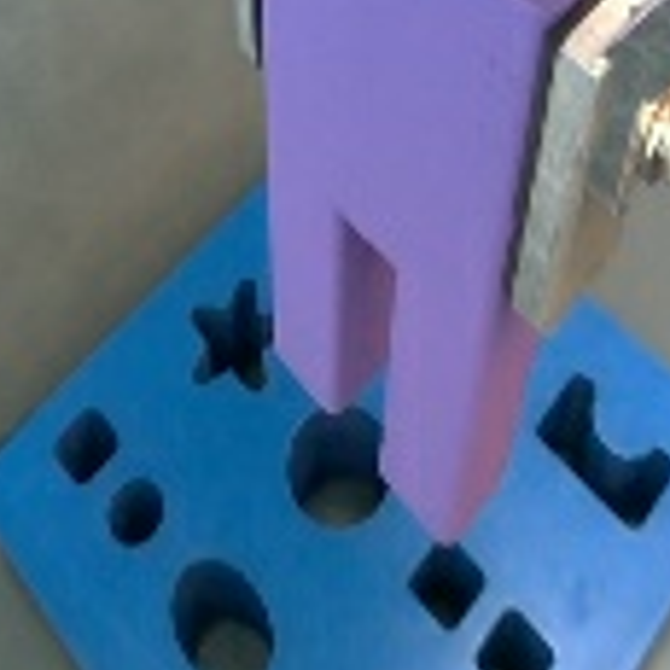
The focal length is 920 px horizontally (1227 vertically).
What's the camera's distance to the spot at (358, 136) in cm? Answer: 14.6
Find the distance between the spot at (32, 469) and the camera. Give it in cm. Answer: 37.2
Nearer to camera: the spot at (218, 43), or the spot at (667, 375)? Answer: spot at (667, 375)
